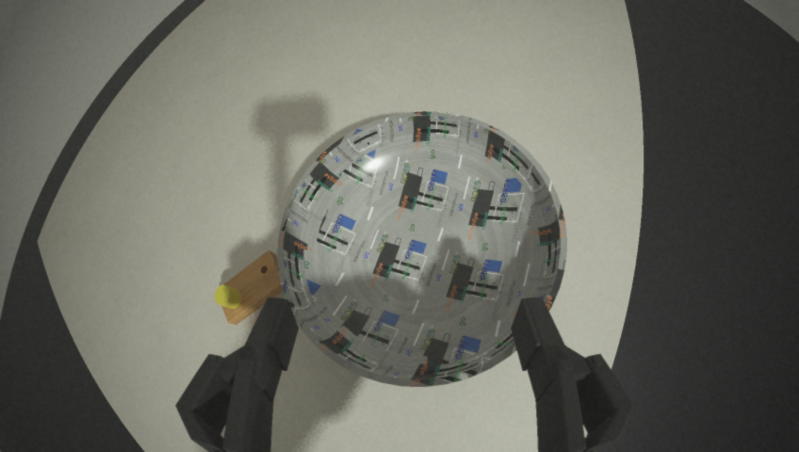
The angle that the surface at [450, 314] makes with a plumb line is 66 degrees.
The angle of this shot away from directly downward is 24 degrees.
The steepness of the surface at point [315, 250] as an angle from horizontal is 43 degrees.
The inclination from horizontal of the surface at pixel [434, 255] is 0 degrees.
